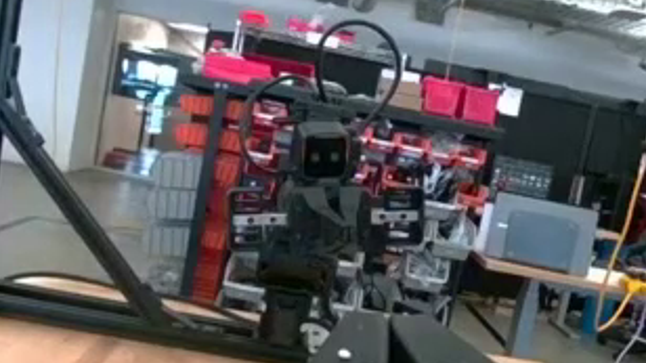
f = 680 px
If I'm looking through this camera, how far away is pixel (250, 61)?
About 283.9 centimetres.
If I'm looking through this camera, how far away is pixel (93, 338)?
About 73.1 centimetres.
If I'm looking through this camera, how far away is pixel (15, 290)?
About 77.1 centimetres.
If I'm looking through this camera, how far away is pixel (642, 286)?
About 229.5 centimetres.
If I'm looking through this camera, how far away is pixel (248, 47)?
About 306.3 centimetres.
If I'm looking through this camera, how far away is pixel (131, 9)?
About 488.6 centimetres.
